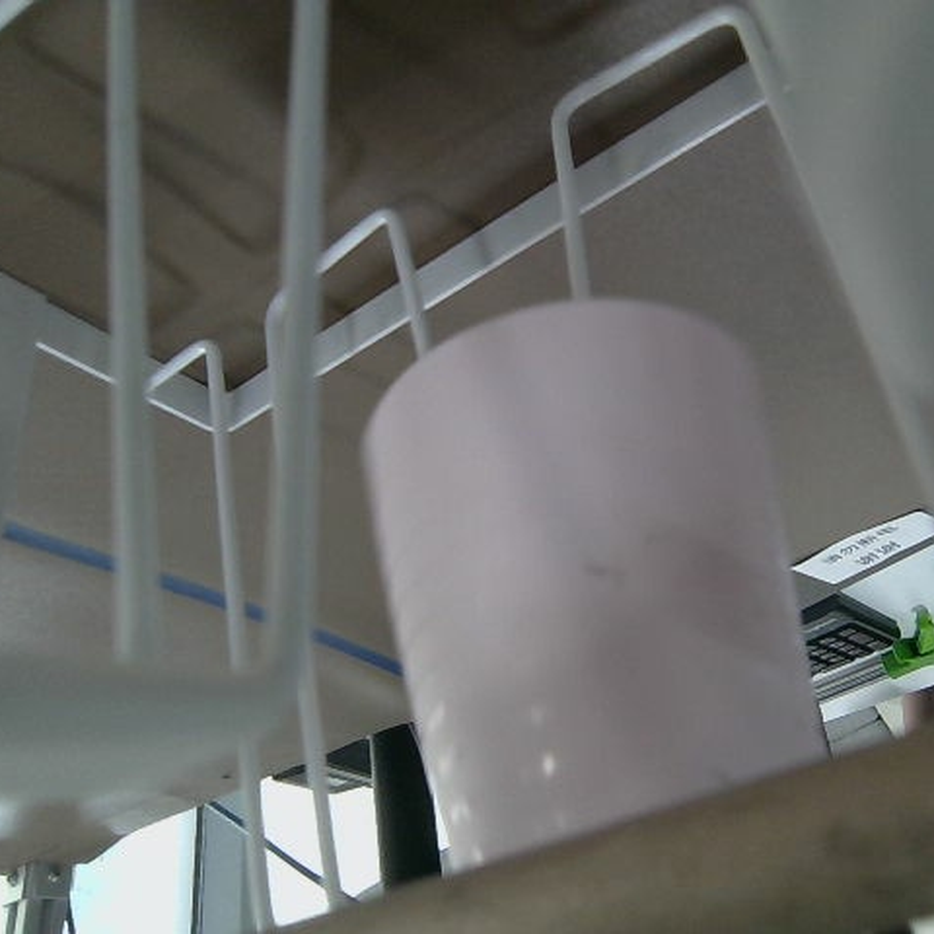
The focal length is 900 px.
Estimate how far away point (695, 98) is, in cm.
20.5
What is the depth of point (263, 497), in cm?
31.3
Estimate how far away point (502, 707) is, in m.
0.114
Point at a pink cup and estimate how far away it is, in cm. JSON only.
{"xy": [580, 582], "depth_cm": 11.5}
